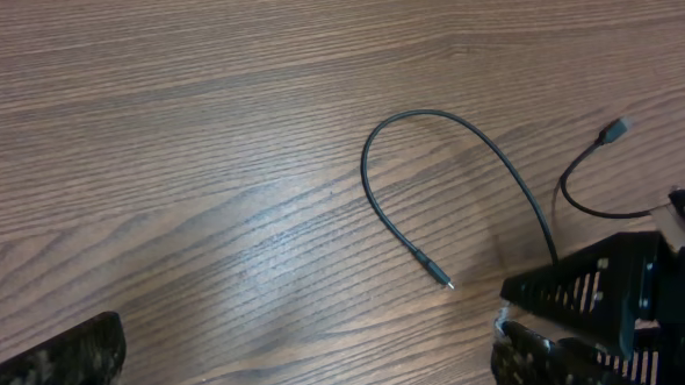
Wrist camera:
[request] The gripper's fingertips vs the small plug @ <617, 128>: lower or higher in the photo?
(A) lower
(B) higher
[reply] (A)
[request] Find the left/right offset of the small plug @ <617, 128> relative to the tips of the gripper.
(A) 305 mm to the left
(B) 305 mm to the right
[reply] (B)
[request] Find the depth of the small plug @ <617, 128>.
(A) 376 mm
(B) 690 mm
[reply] (A)
